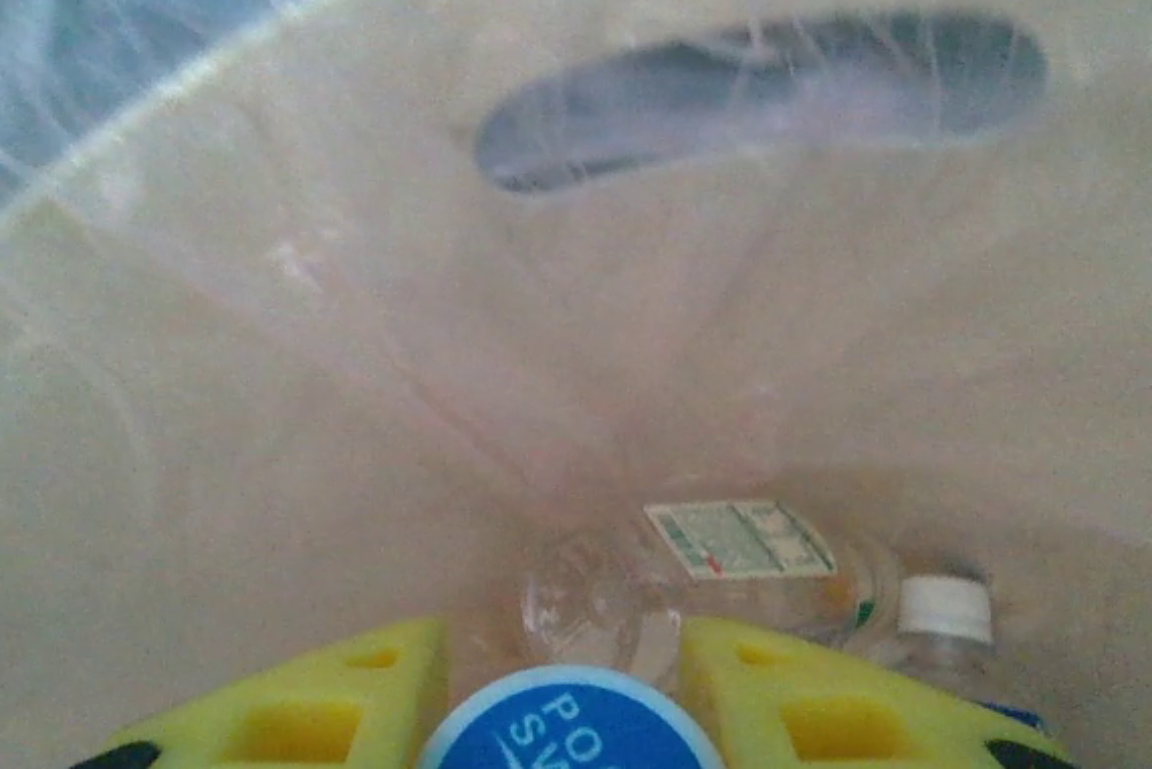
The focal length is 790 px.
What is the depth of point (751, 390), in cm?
19.2
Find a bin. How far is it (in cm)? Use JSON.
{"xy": [273, 394], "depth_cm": 13.3}
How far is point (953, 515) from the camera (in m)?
0.22
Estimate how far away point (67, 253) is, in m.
0.10
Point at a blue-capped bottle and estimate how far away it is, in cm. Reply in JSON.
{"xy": [571, 765], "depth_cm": 6.7}
